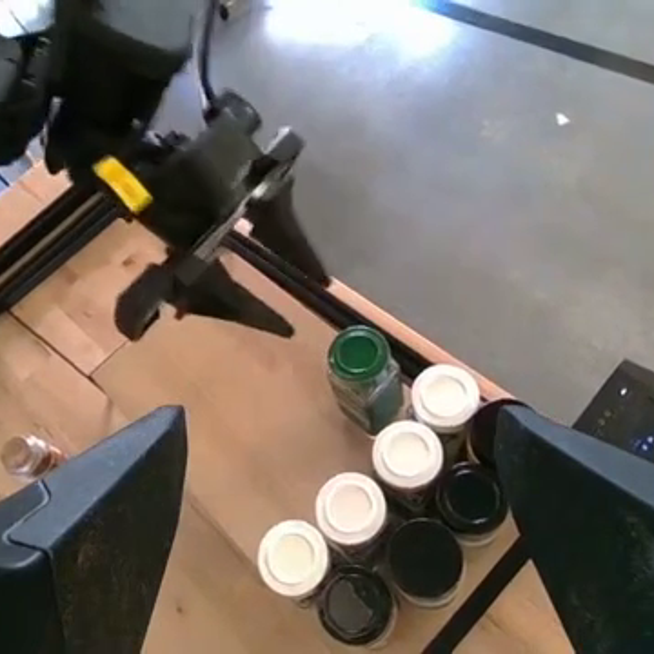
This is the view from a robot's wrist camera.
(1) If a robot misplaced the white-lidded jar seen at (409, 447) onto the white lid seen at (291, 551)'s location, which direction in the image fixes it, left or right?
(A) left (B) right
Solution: B
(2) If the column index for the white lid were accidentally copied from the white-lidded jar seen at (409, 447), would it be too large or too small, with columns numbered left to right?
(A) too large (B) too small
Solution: A
